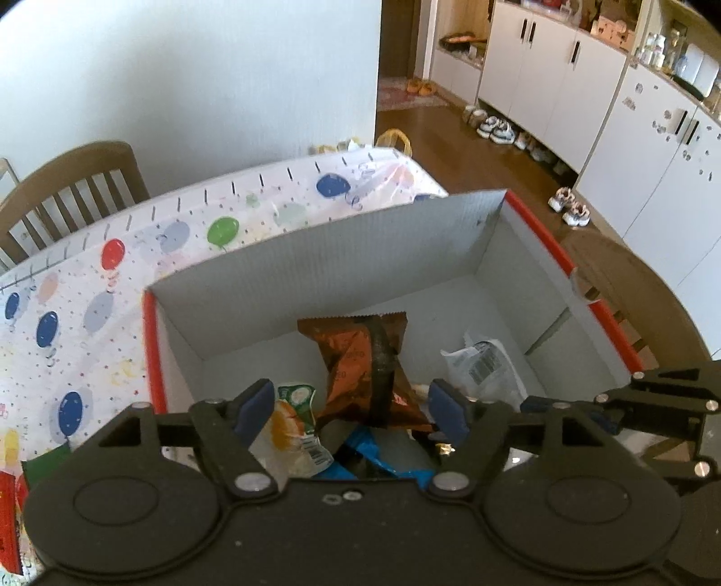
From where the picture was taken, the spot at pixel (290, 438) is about 20 centimeters away.
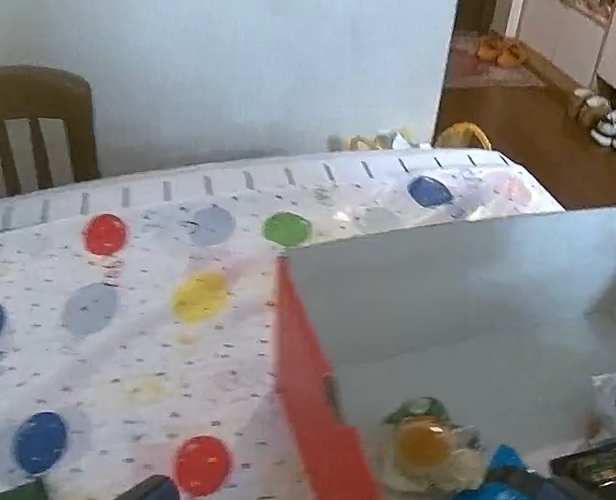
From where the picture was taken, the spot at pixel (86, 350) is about 40 centimeters away.
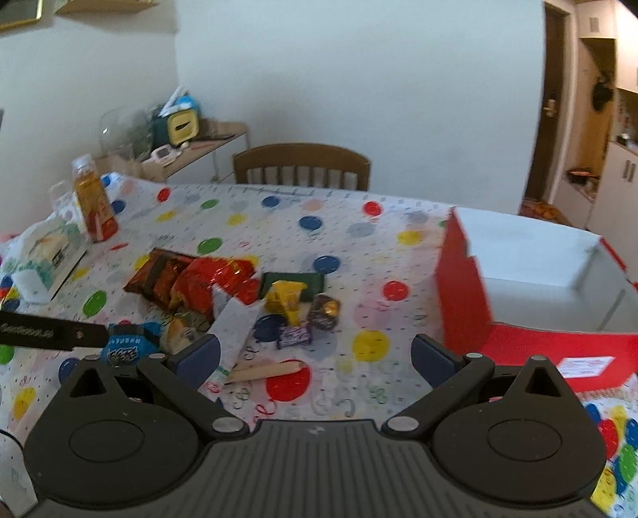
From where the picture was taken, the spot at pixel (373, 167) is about 119 centimeters away.
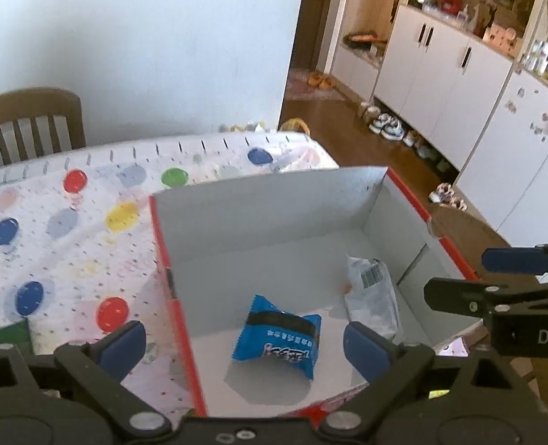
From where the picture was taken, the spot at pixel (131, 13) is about 81 centimeters away.
